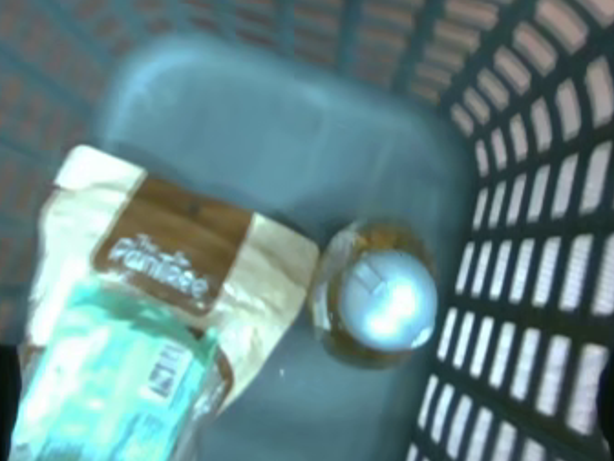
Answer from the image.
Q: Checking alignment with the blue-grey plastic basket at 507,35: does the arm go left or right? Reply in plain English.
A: To bring the tool in line with the blue-grey plastic basket at 507,35, nudge it right.
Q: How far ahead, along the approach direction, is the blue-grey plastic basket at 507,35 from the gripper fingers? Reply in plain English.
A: Ignoring sideways offset, the blue-grey plastic basket at 507,35 is ahead of the fingertips along the gripper's pointing direction by 180 millimetres.
